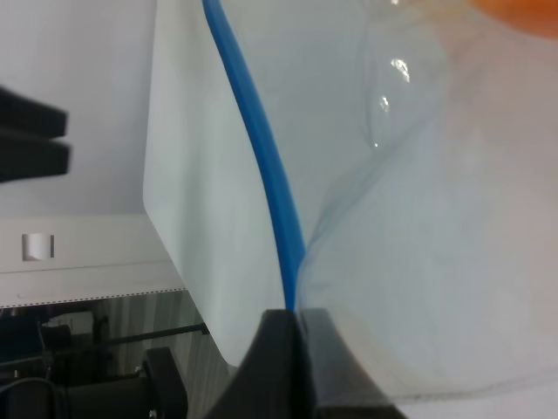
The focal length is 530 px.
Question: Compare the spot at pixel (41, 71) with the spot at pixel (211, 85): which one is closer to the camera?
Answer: The spot at pixel (211, 85)

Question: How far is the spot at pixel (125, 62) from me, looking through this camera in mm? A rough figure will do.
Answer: 678 mm

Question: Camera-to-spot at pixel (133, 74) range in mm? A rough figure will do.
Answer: 692 mm

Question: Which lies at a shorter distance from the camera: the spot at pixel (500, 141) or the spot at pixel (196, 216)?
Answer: The spot at pixel (500, 141)

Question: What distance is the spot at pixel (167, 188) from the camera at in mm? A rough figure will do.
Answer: 655 mm

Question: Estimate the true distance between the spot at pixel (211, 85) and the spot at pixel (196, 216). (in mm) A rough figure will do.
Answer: 144 mm

